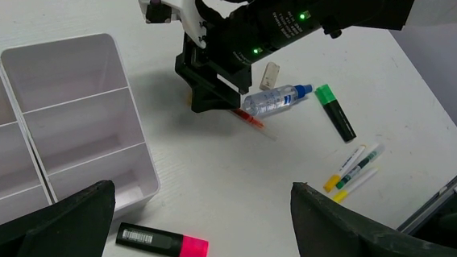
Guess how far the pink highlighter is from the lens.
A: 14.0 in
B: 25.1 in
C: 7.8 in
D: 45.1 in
A
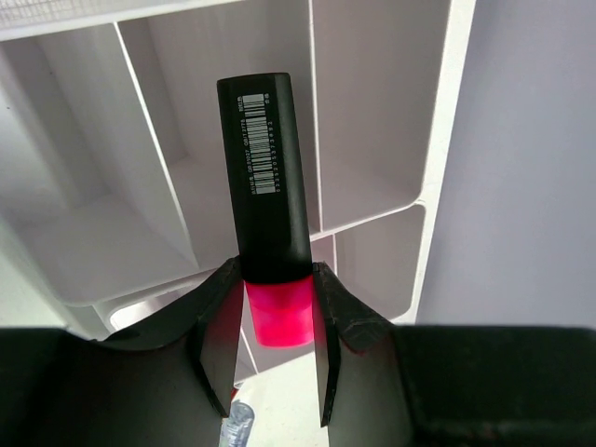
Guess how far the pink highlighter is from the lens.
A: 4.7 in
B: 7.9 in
A
